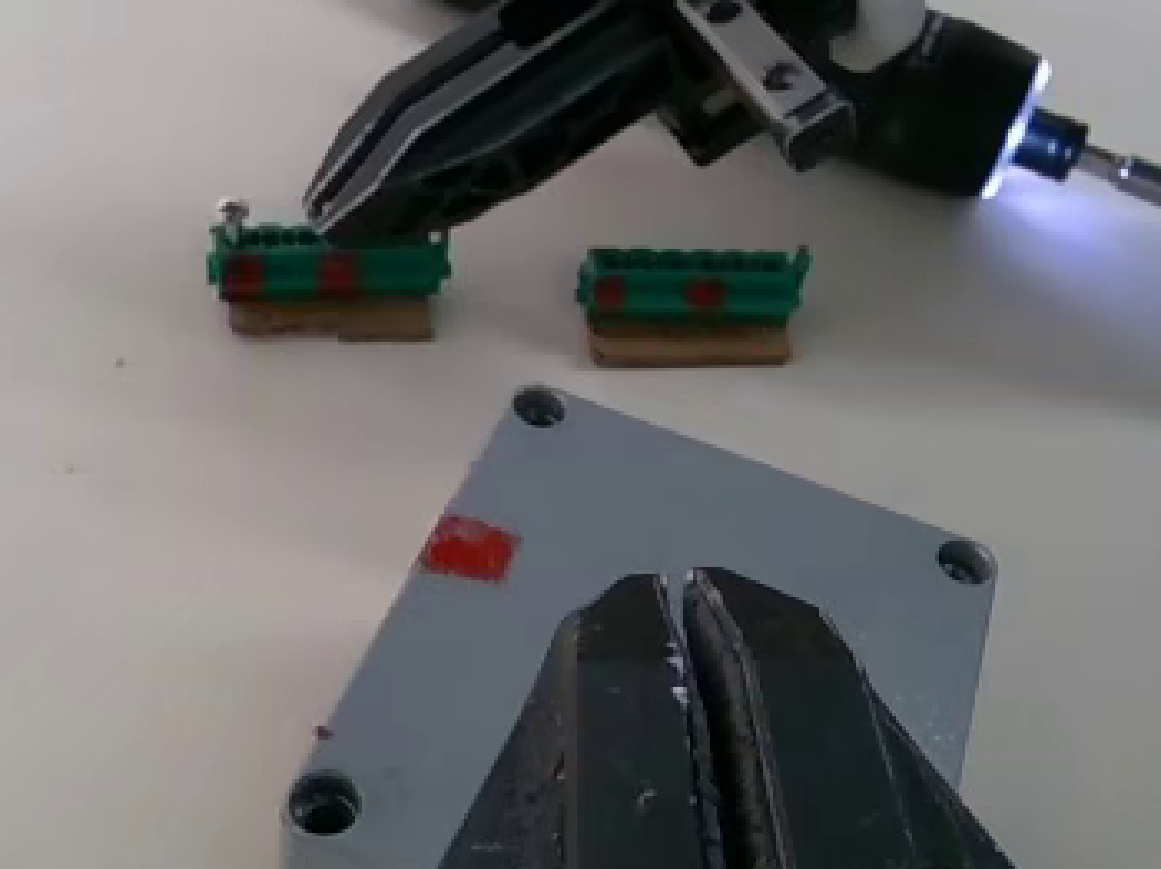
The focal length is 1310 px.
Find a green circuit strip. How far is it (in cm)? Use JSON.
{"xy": [628, 283], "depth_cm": 24.8}
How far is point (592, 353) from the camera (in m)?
0.257
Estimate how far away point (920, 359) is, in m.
0.272
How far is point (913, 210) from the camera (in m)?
0.304
